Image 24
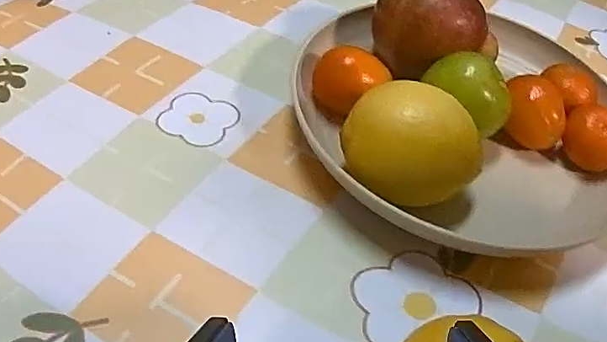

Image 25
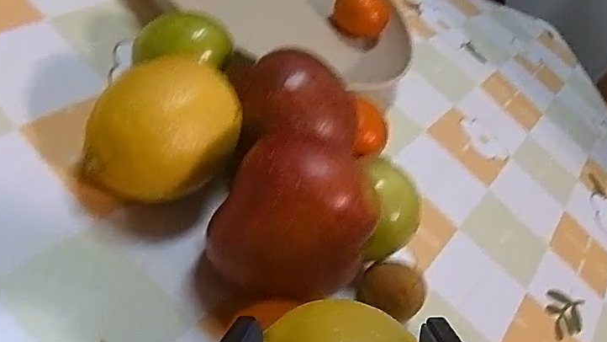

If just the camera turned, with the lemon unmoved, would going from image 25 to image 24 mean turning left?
yes
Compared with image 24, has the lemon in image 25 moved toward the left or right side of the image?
left
